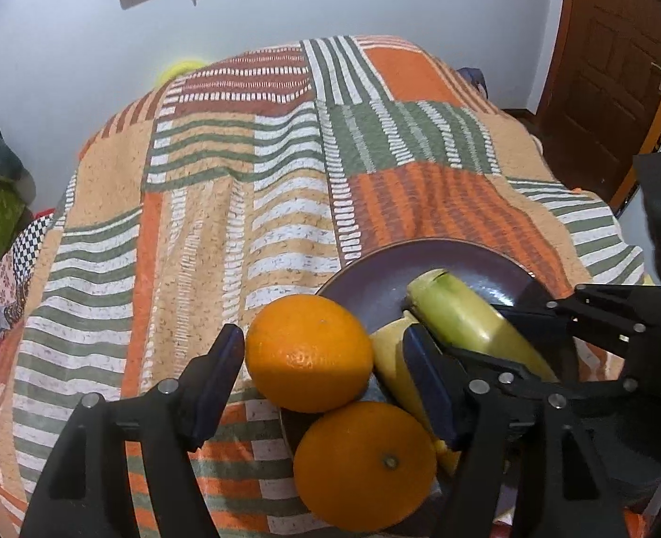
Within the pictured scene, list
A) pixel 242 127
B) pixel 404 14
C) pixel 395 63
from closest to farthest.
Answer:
1. pixel 242 127
2. pixel 395 63
3. pixel 404 14

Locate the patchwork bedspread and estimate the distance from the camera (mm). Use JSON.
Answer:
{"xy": [240, 195], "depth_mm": 251}

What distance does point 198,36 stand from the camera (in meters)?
0.701

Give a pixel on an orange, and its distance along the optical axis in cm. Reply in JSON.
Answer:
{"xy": [308, 351], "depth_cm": 12.0}

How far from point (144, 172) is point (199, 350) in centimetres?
19.8

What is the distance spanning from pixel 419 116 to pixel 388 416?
0.317 m

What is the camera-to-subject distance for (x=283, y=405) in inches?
4.79

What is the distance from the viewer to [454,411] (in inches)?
2.67

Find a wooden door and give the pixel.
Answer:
(606, 67)

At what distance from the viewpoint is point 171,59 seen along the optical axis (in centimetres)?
72.5

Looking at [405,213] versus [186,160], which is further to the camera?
[186,160]

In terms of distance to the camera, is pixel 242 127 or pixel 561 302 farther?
pixel 242 127

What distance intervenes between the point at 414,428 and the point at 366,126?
0.949 ft

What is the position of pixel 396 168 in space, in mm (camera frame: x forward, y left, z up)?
(257, -63, 94)

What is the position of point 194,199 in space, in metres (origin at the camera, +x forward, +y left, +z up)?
(0.239, 0.125, 0.063)

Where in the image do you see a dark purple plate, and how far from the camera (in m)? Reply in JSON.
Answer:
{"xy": [418, 266], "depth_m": 0.188}

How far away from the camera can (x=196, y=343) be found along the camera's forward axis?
0.179m

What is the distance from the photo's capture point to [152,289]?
0.652 ft

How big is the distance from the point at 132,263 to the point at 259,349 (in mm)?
172

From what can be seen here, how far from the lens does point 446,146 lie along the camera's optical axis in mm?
276

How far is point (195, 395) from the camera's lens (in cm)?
7.2
